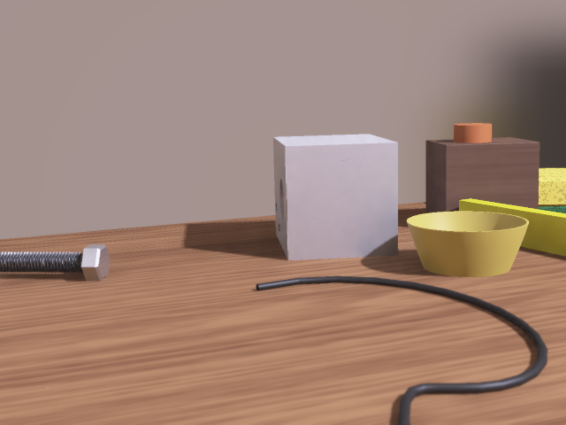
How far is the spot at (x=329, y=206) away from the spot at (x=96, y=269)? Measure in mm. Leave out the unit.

142

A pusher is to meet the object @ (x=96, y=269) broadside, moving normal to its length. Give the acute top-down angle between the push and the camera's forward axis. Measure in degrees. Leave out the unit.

8

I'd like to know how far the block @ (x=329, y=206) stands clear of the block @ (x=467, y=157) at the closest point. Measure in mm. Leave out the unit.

51

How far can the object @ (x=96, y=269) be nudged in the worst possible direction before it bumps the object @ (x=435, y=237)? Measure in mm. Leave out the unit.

171

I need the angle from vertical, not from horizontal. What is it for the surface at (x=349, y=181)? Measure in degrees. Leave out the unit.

0

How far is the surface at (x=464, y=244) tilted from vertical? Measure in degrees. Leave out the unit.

19

